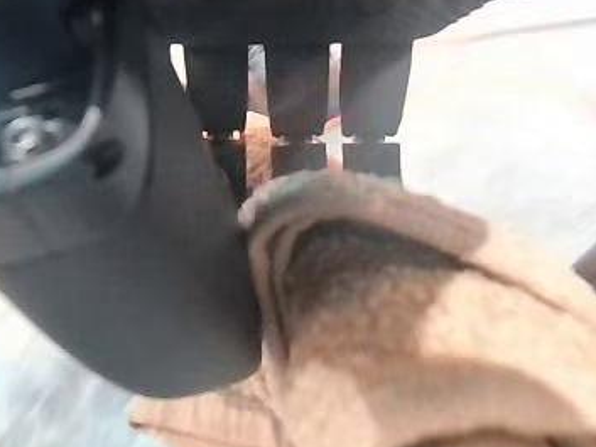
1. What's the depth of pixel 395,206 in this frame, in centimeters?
7.9
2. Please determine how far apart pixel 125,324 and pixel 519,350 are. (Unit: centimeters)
5.4
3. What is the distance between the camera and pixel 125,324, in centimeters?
7.2
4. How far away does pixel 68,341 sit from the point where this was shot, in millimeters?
74
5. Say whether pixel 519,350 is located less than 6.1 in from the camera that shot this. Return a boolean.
true
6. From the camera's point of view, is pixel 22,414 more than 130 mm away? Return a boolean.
true
